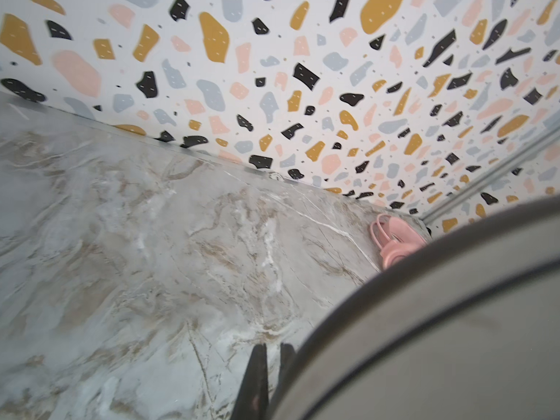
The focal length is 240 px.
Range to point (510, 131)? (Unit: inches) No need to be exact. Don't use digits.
Twenty-five inches
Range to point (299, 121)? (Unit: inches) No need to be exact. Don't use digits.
Twenty inches
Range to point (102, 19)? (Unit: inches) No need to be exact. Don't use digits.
Thirteen inches
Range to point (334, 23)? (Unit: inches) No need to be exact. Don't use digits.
Fifteen inches
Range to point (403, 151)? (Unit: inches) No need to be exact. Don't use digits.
Twenty-five inches
